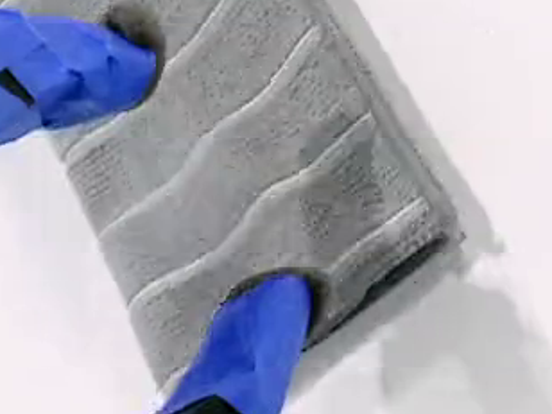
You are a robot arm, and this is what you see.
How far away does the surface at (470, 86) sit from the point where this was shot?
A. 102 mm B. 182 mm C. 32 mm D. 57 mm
B
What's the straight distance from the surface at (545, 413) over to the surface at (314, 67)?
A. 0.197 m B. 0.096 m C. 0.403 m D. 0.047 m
B
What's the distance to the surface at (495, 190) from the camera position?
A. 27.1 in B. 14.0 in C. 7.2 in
C
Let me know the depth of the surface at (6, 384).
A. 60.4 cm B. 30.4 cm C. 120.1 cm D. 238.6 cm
B
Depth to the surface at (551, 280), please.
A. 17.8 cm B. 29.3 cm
A
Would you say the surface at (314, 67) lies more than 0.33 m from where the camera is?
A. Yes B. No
B
